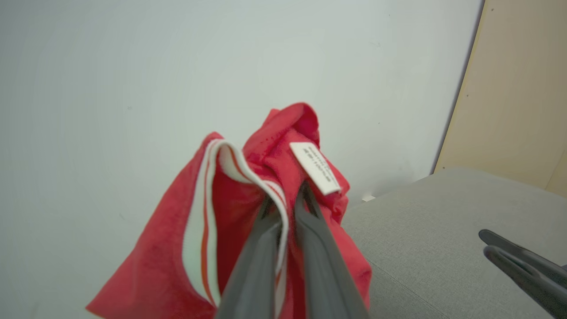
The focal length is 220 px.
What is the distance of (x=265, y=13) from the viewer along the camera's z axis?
521 millimetres

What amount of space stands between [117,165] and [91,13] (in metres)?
0.278

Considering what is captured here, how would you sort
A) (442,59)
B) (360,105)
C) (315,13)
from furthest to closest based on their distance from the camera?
(442,59)
(360,105)
(315,13)

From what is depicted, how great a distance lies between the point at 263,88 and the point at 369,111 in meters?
0.524

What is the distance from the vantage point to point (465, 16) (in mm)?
1173

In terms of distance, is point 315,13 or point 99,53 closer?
point 99,53

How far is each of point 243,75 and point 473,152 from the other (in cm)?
157.5

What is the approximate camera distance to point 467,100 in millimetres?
1350

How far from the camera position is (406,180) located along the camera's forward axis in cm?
136.8

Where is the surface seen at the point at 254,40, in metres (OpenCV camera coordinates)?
(-0.075, -0.318, 0.527)

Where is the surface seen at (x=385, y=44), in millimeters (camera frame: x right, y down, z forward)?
(396, -488, 832)

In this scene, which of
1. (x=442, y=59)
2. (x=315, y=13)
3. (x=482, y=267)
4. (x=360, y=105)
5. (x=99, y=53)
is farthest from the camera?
(x=442, y=59)

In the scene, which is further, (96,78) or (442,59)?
(442,59)

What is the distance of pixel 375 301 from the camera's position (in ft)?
1.419

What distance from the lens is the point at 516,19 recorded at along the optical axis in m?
1.105

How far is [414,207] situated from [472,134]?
115.5 centimetres

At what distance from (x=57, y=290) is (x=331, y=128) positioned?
2.851ft

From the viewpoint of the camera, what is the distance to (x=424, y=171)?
1.509 metres

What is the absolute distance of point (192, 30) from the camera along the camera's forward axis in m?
0.443

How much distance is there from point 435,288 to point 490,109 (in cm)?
143.0

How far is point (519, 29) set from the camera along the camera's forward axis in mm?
1107

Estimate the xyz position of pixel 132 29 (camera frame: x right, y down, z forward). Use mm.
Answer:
(-282, -260, 383)
